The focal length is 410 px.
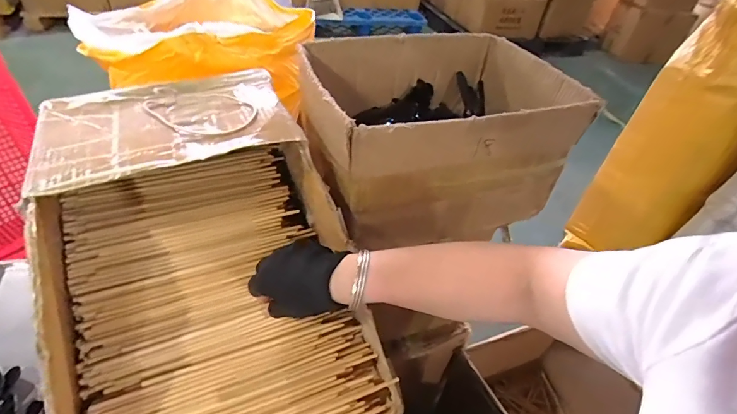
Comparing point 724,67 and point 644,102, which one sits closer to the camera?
point 724,67

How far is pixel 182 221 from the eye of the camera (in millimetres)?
501

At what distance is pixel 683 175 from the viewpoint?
52.60 inches

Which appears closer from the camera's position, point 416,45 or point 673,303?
point 673,303

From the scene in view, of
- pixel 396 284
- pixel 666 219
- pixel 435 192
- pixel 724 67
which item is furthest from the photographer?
pixel 666 219

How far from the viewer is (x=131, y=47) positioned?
25.17 inches

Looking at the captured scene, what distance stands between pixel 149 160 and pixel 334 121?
21.1 centimetres

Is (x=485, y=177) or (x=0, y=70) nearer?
(x=485, y=177)

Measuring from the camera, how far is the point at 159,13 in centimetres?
84.6

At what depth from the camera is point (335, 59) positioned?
0.66 m

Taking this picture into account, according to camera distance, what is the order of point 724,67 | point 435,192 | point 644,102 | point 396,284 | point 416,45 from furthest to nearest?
point 644,102 → point 724,67 → point 416,45 → point 435,192 → point 396,284

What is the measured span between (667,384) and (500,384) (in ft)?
3.25

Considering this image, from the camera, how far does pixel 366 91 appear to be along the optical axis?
0.72 meters

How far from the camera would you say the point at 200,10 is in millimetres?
885

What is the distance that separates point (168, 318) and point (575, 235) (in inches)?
61.05

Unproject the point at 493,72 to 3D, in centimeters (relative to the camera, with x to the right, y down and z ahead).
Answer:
(22.7, -24.6, 74.7)

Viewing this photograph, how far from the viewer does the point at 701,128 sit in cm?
120.8

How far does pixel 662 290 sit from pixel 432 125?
0.944ft

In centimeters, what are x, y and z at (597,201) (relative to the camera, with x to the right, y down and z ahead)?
(84.4, -2.0, 150.7)

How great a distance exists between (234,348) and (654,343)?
1.311 feet

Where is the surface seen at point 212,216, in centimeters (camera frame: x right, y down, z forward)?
(-19.8, 1.2, 51.9)

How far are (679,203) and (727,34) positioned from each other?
0.58 m

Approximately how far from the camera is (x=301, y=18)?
0.79 meters
